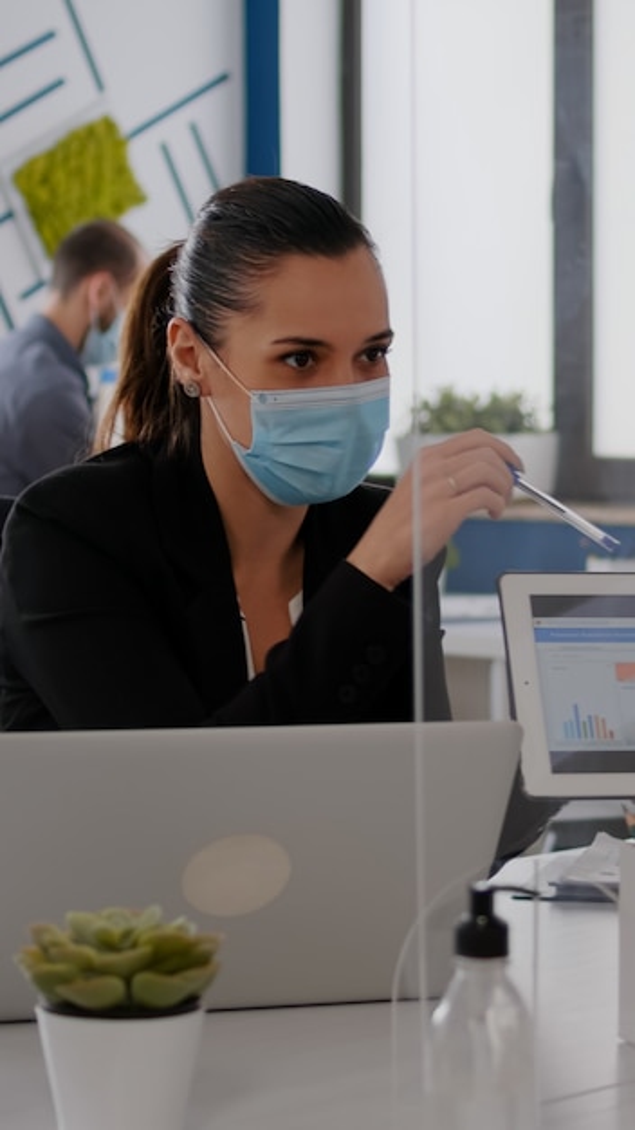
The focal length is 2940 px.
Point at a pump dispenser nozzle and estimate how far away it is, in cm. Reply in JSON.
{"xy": [480, 926], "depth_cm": 159.1}
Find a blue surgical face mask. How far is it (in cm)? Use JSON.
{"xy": [311, 437], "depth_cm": 244.1}
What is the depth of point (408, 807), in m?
1.90
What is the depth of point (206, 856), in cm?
189.3
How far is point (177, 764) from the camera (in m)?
1.87
